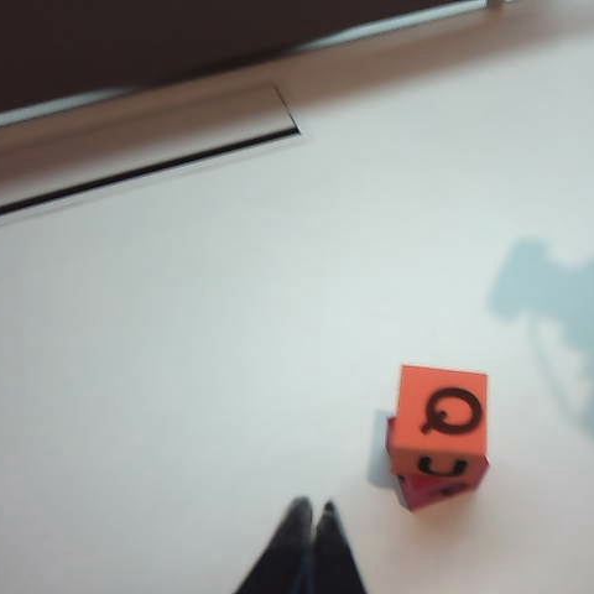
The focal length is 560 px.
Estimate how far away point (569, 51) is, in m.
0.71
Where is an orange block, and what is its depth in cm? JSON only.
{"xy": [438, 439], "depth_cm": 31.4}
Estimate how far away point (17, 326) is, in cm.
48.4
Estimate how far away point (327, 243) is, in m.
0.53
